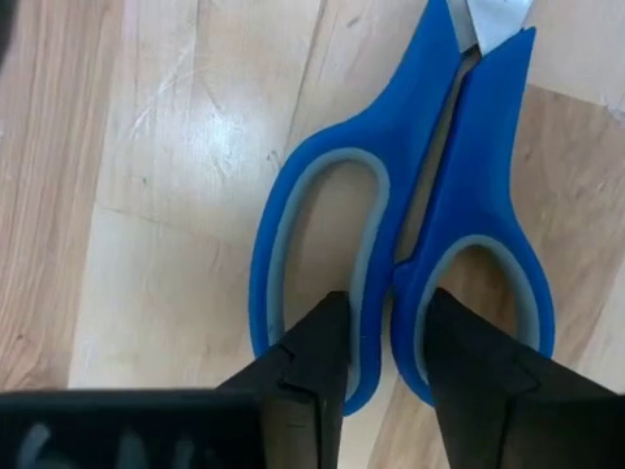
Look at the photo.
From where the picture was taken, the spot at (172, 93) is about 8.7 centimeters away.
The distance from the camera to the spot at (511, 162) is 8.0 centimeters.
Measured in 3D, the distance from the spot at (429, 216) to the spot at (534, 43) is 3.7 centimeters.
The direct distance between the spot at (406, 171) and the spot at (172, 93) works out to 4.9 centimeters.
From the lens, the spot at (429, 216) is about 8.3 centimeters away.
